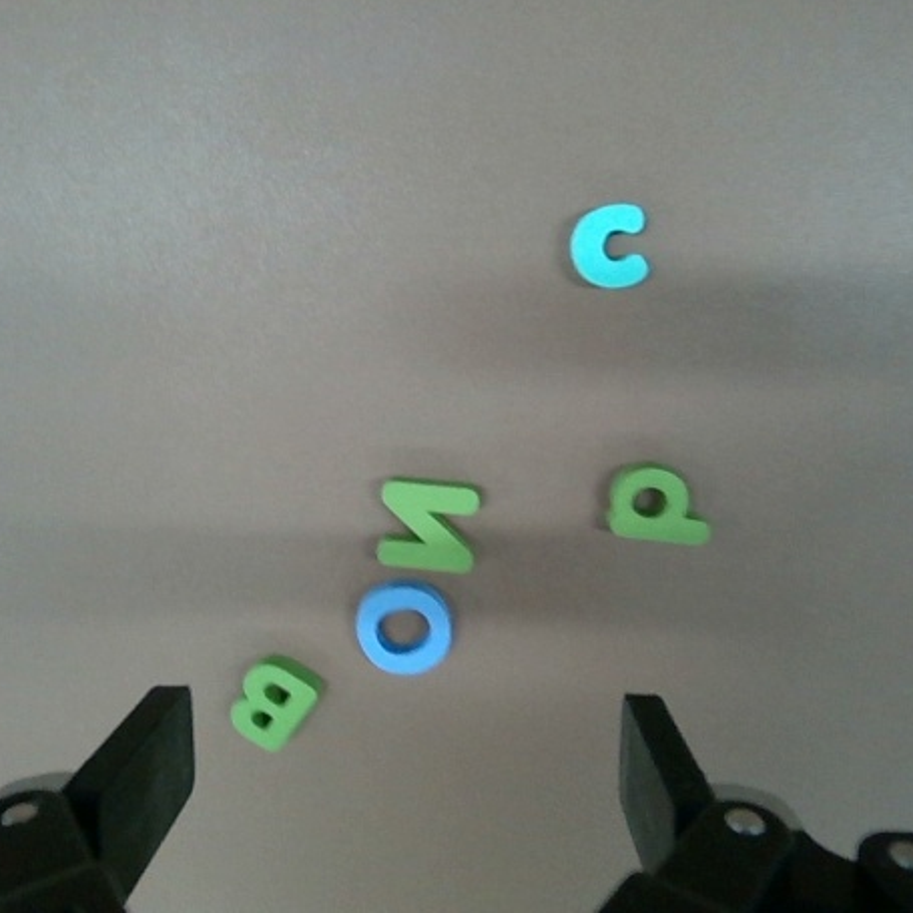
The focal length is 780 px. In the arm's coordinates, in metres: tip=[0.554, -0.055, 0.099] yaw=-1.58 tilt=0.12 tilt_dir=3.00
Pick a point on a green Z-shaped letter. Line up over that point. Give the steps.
Green Z-shaped letter: pixel (438, 550)
Going straight down, the gripper lands at: (429, 565)
Error right in the image: about 0.003 m
Error up in the image: about 0.005 m
Image right, in the arm's axes = (cos(yaw), sin(yaw)) = (cos(-1.58), sin(-1.58)) = (-0.009, -1.000)
Image up, in the arm's axes = (-sin(yaw), cos(yaw)) = (1.000, -0.009)
Move = error right * image right + error up * image up = 0.003 * (-0.009, -1.000) + 0.005 * (1.000, -0.009) = (0.005, -0.003) m
Goal = tip + move = (0.554, -0.055) + (0.005, -0.003) = (0.559, -0.058) m
Length of the move = sqrt(0.005^2 + (-0.003)^2) = 0.006 m
Lined up to begin with (within 0.02 m)? 0.006 < 0.02, so yes
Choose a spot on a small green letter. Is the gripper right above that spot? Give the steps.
Small green letter: pixel (281, 691)
Going straight down, the gripper lands at: (429, 565)
Error right in the image: about -0.055 m
Error up in the image: about -0.051 m
Image right, in the arm's axes = (cos(yaw), sin(yaw)) = (cos(-1.58), sin(-1.58)) = (-0.009, -1.000)
Image up, in the arm's axes = (-sin(yaw), cos(yaw)) = (1.000, -0.009)
Move = error right * image right + error up * image up = -0.055 * (-0.009, -1.000) + (-0.051) * (1.000, -0.009) = (-0.051, 0.055) m
Goal = tip + move = (0.554, -0.055) + (-0.051, 0.055) = (0.503, 0.000) m
Length of the move = sqrt((-0.051)^2 + 0.055^2) = 0.075 m
Lined up (within 0.02 m)? 0.075 >= 0.02, so no
